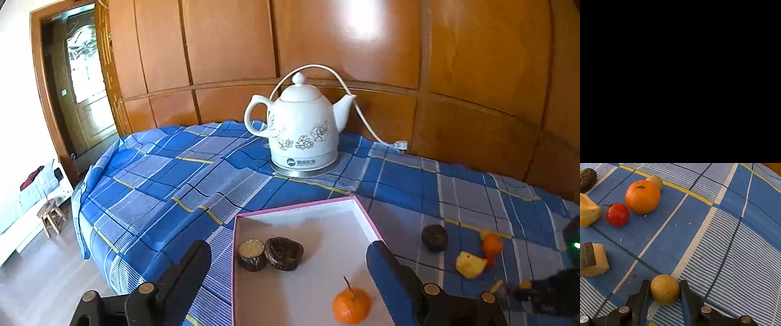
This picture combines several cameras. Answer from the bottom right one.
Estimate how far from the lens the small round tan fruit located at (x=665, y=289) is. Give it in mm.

103mm

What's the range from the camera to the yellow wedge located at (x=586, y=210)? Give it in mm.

112mm

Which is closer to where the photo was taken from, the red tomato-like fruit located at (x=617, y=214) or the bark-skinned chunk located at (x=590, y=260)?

the bark-skinned chunk

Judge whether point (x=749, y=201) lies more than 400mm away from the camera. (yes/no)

no

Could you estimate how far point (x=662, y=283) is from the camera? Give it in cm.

10.5cm

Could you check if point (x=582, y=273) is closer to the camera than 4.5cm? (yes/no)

no

